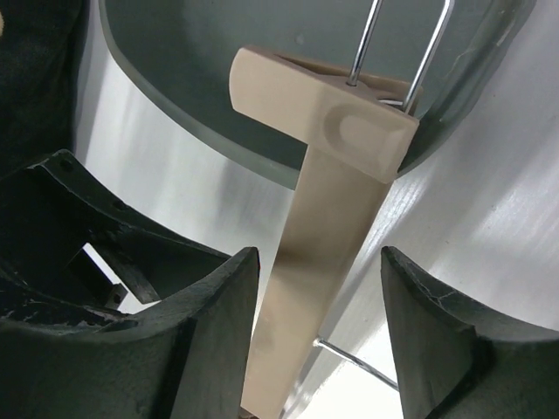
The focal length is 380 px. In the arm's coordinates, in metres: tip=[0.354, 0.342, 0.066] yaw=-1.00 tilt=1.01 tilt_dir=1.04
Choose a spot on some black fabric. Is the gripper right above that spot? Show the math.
Black fabric: pixel (14, 72)
Going straight down, the gripper lands at: (318, 253)
Error right in the picture: about -0.333 m
Error up in the picture: about 0.135 m
Picture right, in the arm's axes = (cos(yaw), sin(yaw)) = (cos(-1.00), sin(-1.00)) = (0.540, -0.841)
Picture up, in the arm's axes = (-sin(yaw), cos(yaw)) = (0.841, 0.540)
Move = error right * picture right + error up * picture up = -0.333 * (0.540, -0.841) + 0.135 * (0.841, 0.540) = (-0.066, 0.353) m
Goal = tip + move = (0.354, 0.342) + (-0.066, 0.353) = (0.288, 0.695) m
Distance to move = sqrt((-0.066)^2 + 0.353^2) = 0.359 m
Lined up (within 0.02 m)? 0.359 >= 0.02, so no
